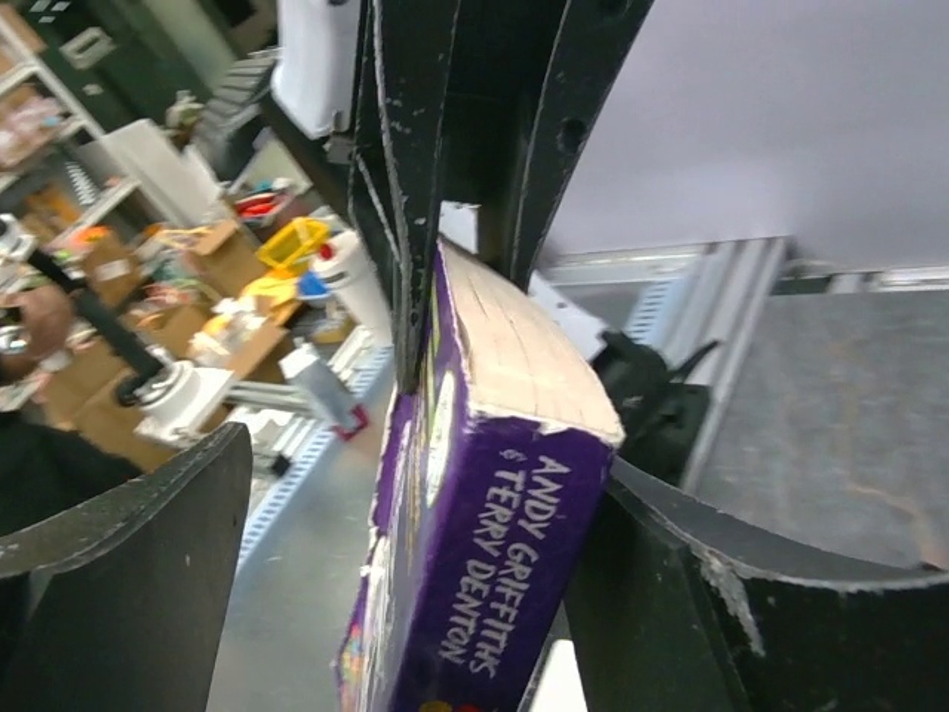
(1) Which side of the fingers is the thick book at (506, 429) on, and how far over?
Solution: 18 mm right
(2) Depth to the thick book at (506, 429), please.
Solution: 98 mm
